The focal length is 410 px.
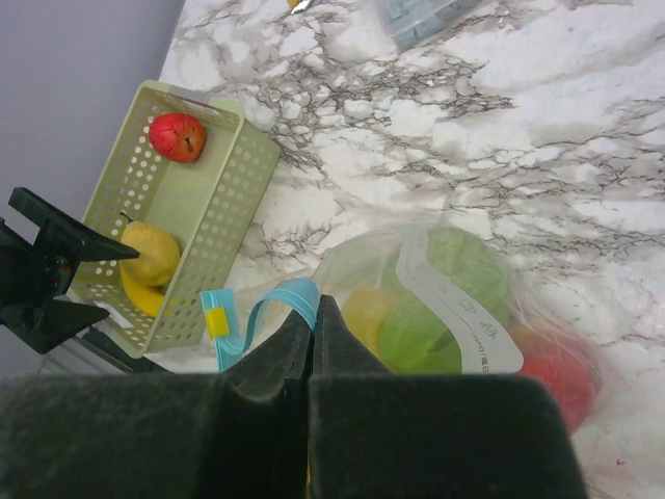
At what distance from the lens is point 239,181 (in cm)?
45.8

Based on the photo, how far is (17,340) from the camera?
0.624m

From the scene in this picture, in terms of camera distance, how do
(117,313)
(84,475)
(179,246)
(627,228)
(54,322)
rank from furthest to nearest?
1. (179,246)
2. (117,313)
3. (54,322)
4. (627,228)
5. (84,475)

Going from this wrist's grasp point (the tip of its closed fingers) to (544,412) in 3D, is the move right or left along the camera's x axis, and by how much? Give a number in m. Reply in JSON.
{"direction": "right", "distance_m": 0.023}

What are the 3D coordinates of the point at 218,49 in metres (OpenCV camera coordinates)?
(-0.172, -0.299, 0.598)

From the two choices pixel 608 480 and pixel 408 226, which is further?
pixel 408 226

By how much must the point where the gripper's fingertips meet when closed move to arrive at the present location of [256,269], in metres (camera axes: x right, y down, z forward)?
(-0.088, 0.002, 0.336)

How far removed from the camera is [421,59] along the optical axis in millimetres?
434

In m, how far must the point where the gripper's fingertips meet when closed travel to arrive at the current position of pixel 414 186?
0.287

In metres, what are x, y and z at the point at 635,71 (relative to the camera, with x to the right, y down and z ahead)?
(0.250, -0.150, 0.336)

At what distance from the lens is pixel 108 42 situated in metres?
0.633

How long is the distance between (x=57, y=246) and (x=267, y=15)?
0.409 metres

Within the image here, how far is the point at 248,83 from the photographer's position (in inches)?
21.74

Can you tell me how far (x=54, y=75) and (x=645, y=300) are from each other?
75.6cm

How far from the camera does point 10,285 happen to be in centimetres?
34.9

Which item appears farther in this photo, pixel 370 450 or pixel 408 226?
pixel 408 226

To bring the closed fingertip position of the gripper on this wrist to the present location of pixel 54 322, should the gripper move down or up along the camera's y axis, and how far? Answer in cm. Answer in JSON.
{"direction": "down", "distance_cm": 5.1}

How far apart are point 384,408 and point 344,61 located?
0.509 m

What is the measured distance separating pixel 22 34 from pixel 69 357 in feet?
1.529

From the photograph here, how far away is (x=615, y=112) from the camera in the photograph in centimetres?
33.7

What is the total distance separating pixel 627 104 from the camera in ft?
1.097

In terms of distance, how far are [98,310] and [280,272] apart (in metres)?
0.206

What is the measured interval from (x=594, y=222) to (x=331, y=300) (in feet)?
0.940

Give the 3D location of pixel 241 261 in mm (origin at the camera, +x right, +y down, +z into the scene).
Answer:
(-114, 12, 497)

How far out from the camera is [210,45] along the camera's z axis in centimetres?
60.8

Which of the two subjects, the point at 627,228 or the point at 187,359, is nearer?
the point at 627,228

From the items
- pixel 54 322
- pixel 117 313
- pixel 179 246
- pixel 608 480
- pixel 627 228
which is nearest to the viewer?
pixel 608 480
